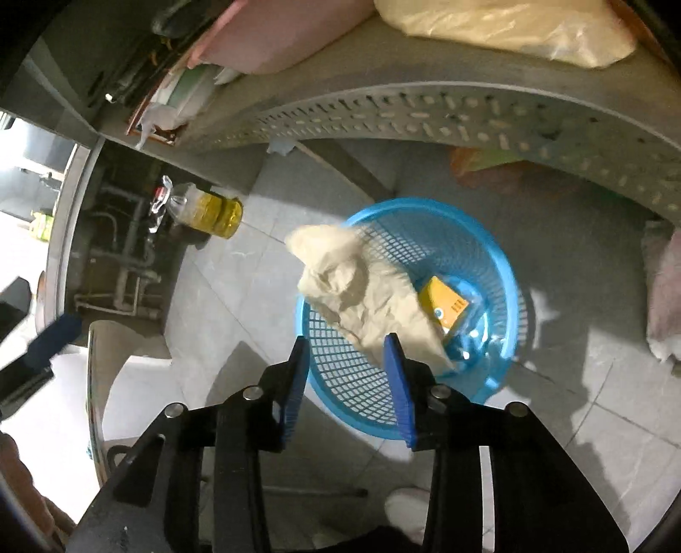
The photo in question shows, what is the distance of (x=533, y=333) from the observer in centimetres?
34.4

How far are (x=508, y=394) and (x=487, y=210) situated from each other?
326 millimetres

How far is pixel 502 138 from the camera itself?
12.5 cm

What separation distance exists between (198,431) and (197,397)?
1.177m

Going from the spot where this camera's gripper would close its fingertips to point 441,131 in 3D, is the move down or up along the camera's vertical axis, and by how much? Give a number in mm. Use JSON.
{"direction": "up", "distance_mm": 142}

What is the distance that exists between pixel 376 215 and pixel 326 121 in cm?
14.0

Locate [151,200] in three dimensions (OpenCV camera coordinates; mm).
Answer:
(-1017, -417, 1030)

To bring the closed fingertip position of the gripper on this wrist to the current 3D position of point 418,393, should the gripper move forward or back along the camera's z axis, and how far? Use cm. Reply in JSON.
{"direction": "back", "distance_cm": 5.0}

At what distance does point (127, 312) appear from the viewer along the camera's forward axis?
1.220m

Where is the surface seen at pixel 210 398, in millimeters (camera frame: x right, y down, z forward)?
(-549, 472, 871)

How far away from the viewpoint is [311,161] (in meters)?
0.755

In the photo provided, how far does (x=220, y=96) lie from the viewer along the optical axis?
1.352 feet

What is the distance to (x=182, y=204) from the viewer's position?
2.581 feet

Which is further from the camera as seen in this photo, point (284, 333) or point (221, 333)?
point (221, 333)

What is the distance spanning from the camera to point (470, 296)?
0.367 metres

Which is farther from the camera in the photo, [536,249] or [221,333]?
[221,333]

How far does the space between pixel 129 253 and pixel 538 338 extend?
1671 millimetres

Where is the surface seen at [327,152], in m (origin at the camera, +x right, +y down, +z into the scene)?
(-0.034, -0.209, 0.390)

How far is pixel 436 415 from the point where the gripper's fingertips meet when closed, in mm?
66

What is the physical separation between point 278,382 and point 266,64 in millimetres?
291

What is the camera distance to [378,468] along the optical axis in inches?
17.50

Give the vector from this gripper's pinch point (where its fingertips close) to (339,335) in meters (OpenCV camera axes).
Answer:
(-0.014, 0.040, 0.229)

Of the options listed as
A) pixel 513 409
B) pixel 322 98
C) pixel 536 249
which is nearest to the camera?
pixel 513 409

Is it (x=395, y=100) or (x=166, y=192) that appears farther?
(x=166, y=192)

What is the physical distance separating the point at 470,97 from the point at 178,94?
588 mm

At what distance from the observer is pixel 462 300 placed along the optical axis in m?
0.349

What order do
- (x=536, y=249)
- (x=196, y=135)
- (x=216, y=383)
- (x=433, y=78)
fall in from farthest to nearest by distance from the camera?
(x=216, y=383)
(x=196, y=135)
(x=536, y=249)
(x=433, y=78)
